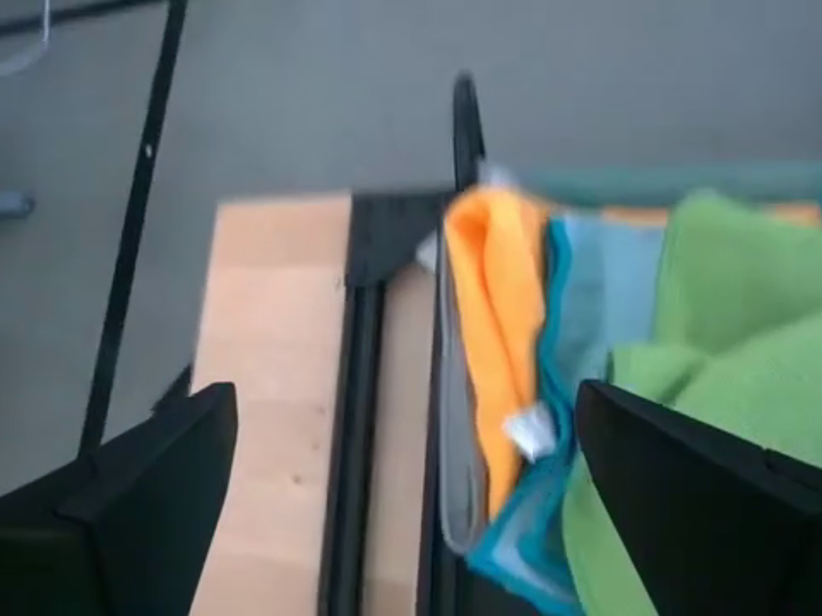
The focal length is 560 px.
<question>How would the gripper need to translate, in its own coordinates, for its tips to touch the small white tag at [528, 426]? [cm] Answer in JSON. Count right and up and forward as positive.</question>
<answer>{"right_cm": 5.8, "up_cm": -6.5, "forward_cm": 10.0}</answer>
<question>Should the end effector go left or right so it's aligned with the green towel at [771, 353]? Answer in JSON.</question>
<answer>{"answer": "right"}</answer>
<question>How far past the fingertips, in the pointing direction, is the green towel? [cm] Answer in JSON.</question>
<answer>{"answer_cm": 8.6}</answer>
